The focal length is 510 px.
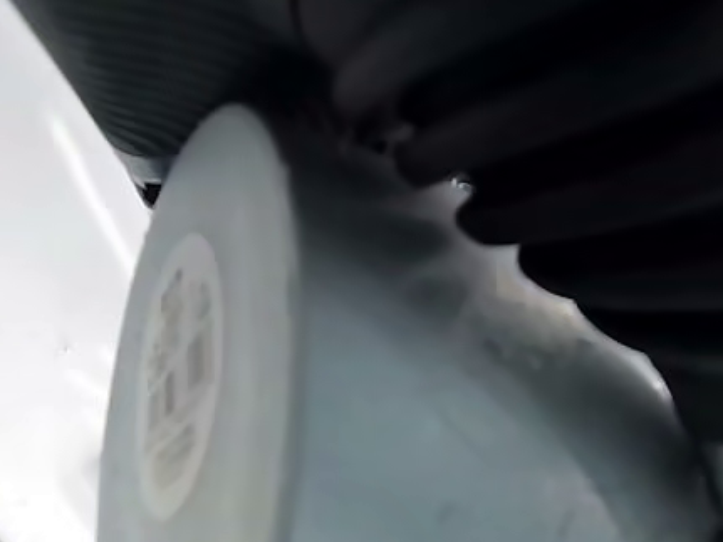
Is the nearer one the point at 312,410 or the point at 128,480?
the point at 312,410

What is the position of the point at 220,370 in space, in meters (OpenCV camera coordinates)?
(-0.018, 0.013, 0.067)

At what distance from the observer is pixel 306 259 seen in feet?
0.204

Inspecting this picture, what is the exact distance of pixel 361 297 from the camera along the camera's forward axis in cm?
6.3

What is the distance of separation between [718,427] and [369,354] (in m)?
0.050

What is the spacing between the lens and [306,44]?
0.212ft

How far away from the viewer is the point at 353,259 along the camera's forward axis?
0.064m

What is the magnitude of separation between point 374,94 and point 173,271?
1.64 inches

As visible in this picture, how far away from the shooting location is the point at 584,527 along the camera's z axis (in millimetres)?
69

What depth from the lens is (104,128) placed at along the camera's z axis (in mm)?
92

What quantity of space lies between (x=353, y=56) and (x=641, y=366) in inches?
2.41

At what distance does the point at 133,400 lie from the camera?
86 mm

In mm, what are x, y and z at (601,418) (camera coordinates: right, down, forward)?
(36, 22, 72)

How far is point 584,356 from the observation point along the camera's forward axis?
74 millimetres

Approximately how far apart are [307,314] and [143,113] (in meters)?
0.047

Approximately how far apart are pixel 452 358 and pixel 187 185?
0.049 m

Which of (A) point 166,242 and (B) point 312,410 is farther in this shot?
(A) point 166,242

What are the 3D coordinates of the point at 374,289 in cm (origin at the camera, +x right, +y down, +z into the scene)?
(0.2, 0.2, 6.4)

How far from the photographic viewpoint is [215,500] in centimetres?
6.1
